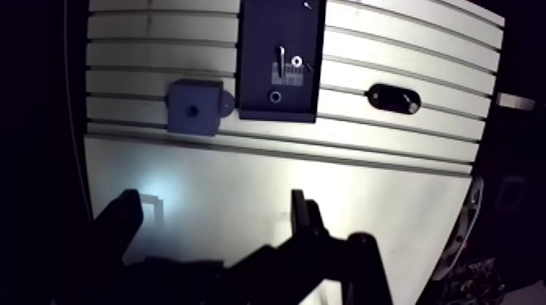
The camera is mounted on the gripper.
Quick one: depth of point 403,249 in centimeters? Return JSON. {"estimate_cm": 62.4}
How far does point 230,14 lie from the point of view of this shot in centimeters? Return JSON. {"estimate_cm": 46.5}
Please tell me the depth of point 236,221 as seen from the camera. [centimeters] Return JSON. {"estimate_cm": 58.5}
